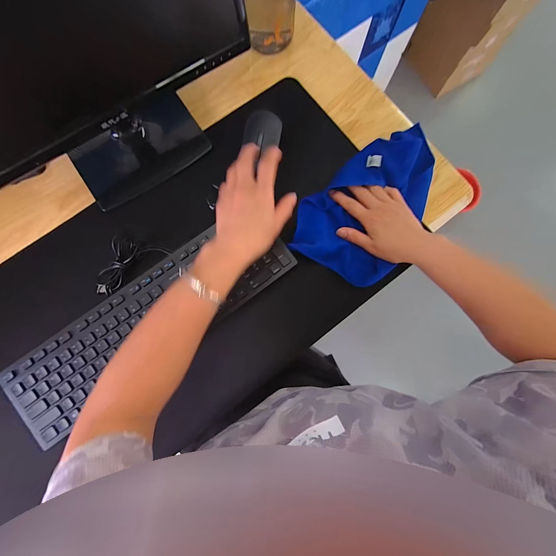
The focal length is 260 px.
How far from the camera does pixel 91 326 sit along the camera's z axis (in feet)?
1.24

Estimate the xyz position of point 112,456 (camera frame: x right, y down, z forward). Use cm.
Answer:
(-14.5, 15.6, 22.7)

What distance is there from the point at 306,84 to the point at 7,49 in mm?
499

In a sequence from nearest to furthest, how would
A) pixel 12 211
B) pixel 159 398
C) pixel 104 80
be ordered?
pixel 159 398, pixel 12 211, pixel 104 80

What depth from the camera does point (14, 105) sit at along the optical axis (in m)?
0.46

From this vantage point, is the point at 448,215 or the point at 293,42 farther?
the point at 293,42

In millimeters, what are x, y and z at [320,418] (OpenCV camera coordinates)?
(47, 156, 287)

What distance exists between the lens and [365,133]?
45.6 centimetres

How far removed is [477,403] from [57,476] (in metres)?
0.41

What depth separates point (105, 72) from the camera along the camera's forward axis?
0.58m

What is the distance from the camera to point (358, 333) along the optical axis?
925mm

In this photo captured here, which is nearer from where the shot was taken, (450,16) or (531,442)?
(531,442)

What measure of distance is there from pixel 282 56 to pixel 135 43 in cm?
37.3

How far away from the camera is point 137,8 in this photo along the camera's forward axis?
22.19 inches

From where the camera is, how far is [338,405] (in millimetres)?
297

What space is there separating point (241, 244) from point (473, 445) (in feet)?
0.96

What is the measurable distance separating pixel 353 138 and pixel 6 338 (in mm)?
711

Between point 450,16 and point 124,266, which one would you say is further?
point 450,16

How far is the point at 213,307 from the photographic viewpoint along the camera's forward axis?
30.5cm

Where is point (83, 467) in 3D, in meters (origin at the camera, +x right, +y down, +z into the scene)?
(-0.165, 0.160, 0.219)

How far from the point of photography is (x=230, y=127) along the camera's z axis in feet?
1.55

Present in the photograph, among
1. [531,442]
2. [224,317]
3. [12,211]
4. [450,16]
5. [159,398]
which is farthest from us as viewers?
[450,16]

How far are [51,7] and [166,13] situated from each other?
241 millimetres
